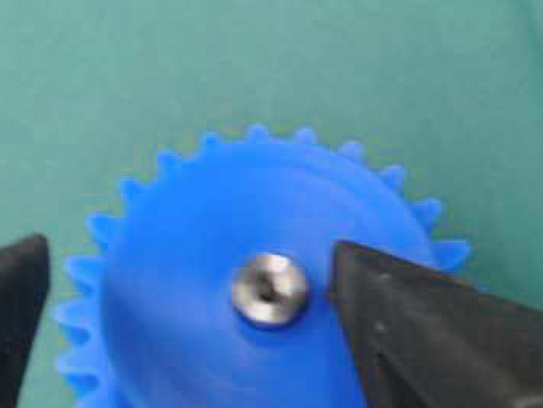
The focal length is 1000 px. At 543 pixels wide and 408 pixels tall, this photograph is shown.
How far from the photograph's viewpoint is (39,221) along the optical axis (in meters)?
0.220

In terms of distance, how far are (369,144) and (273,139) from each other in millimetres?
53

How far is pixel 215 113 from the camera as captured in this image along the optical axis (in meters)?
0.231

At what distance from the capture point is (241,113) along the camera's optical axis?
23.1cm

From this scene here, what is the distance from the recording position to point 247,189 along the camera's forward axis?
175 millimetres

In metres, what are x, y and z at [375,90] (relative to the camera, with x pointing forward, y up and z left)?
(0.233, 0.026, -0.024)

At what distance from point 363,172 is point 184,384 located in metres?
0.049

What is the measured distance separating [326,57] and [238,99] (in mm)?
23

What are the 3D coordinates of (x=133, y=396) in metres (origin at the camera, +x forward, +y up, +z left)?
(0.160, -0.031, 0.022)

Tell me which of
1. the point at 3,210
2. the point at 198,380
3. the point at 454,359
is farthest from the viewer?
the point at 3,210

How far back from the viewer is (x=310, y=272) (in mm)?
170

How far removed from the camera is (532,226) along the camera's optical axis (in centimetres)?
22.1

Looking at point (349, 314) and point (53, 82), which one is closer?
point (349, 314)

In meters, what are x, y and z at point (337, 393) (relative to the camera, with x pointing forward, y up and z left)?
(0.162, -0.030, -0.011)

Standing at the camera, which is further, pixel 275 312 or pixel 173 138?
pixel 173 138

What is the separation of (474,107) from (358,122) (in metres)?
0.026

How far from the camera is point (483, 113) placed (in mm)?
231

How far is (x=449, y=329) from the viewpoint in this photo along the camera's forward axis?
4.59 inches

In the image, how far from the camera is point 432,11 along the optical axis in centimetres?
24.1

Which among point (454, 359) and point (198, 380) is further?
point (198, 380)

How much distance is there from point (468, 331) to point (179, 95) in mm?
132

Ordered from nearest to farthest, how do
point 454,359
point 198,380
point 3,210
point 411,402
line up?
point 454,359
point 411,402
point 198,380
point 3,210

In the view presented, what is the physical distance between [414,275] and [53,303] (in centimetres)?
10.3
